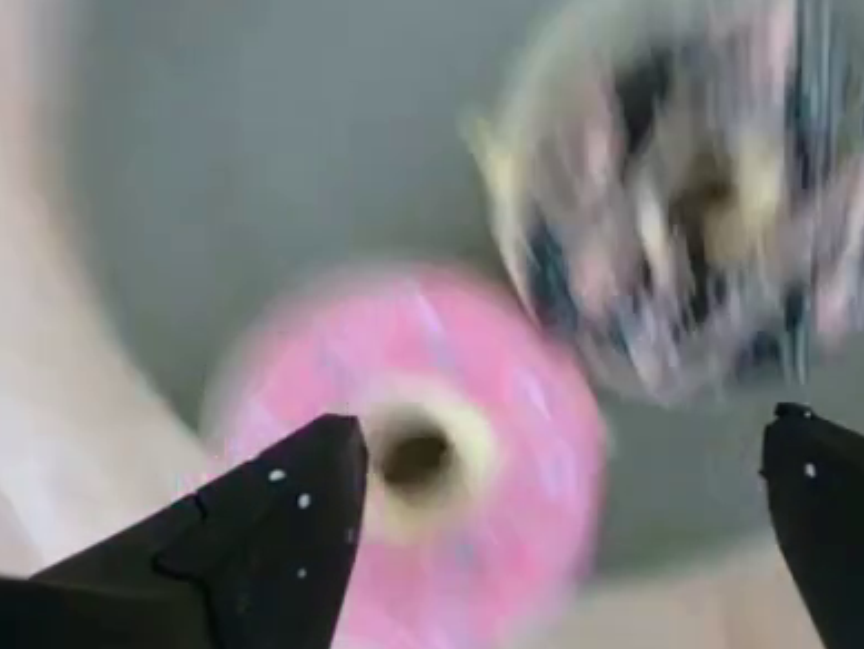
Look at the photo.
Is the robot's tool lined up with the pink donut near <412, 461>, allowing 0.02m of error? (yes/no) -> no
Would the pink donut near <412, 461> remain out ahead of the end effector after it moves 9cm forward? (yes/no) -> no
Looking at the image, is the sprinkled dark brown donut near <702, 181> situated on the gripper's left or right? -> right
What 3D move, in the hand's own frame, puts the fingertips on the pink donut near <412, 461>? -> left by 2.8cm / down by 3.0cm / forward by 3.8cm
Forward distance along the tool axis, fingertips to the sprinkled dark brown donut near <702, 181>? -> 5.1cm
